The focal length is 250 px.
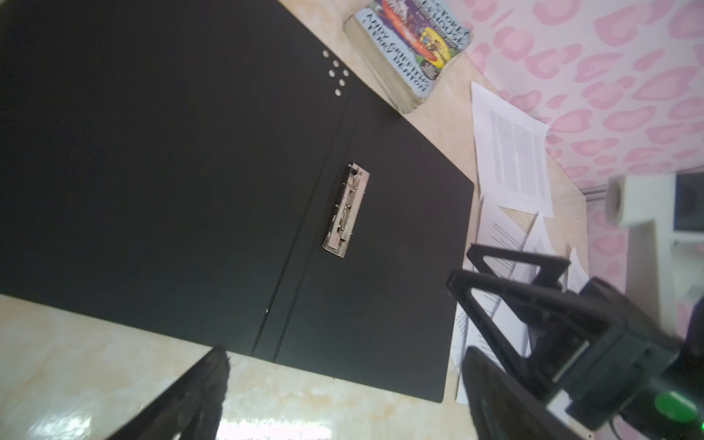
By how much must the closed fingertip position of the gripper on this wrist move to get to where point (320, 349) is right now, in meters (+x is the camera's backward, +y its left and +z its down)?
(-0.139, 0.022, 0.065)

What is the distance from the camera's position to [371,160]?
0.979ft

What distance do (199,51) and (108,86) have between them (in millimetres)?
73

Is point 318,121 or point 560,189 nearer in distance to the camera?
point 318,121

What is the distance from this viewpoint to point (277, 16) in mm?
258

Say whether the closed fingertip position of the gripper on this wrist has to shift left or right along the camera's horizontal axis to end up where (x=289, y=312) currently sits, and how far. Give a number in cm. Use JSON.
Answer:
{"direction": "left", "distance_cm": 4.9}

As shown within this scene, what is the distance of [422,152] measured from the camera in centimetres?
35.1

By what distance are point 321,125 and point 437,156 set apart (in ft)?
0.634

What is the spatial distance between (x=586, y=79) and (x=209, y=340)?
719mm

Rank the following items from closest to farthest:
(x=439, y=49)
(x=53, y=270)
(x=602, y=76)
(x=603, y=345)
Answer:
(x=603, y=345), (x=53, y=270), (x=439, y=49), (x=602, y=76)

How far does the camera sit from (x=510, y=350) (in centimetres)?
14.9

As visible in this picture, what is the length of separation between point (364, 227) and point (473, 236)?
0.214m

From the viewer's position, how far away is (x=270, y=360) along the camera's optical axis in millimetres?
209

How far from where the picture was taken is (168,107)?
19.5 cm

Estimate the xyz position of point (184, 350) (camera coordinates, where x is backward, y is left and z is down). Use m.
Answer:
(-0.181, 0.118, 0.090)

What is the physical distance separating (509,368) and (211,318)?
0.679 ft

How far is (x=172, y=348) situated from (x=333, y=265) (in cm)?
14.2

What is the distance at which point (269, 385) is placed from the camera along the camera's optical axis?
20.7cm

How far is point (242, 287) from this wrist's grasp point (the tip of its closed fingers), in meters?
0.140

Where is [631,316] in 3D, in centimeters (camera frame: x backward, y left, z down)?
(-12.6, -14.8, 4.7)

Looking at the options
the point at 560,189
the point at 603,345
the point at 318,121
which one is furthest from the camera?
the point at 560,189

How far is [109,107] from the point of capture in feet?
0.576

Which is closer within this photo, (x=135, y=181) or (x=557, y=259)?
(x=135, y=181)

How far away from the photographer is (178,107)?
0.198m

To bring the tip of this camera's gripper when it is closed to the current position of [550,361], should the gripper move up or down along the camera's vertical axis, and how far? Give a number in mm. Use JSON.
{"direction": "down", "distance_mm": 24}

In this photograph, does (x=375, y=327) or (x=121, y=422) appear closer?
(x=121, y=422)

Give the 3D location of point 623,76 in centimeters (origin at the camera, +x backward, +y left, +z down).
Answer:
(-45.2, -51.3, -24.5)
